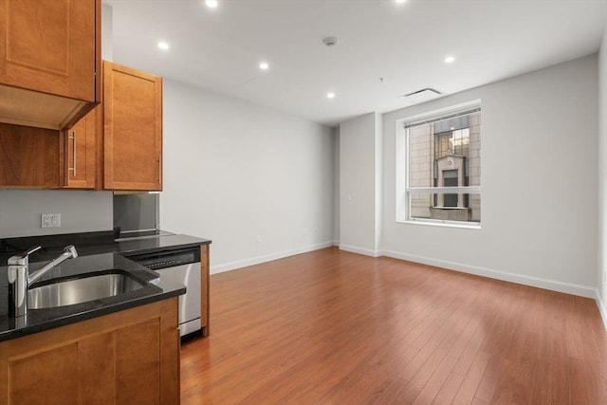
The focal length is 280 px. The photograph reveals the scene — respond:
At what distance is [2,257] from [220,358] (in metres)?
1.62

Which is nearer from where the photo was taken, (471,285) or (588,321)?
(588,321)

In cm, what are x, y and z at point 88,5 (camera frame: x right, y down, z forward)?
(-88, -80, 114)

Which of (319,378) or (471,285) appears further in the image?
(471,285)

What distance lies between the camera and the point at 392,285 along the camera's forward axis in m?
3.91

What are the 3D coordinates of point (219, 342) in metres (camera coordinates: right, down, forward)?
(-0.73, 1.22, 2.44)

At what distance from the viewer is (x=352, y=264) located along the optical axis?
5.10 meters

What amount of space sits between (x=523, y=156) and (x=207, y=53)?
4378 mm

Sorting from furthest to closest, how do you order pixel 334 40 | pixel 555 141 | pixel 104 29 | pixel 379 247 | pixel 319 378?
pixel 379 247 > pixel 555 141 > pixel 334 40 > pixel 104 29 > pixel 319 378

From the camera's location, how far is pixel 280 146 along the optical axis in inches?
221

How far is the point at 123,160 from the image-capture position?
225 cm

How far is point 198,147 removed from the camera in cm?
436

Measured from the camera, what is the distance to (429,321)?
2.84m

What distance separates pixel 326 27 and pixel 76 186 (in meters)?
2.61

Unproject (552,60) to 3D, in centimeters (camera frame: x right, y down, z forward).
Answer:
(310, -177, 349)

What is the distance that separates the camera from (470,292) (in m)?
3.65

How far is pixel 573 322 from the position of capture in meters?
2.81

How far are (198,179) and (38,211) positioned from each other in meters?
2.30

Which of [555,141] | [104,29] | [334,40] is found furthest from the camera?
[555,141]

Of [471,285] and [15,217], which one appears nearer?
[15,217]

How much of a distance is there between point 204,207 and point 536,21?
4.57 meters

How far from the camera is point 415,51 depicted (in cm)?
328

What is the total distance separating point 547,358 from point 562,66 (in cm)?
353
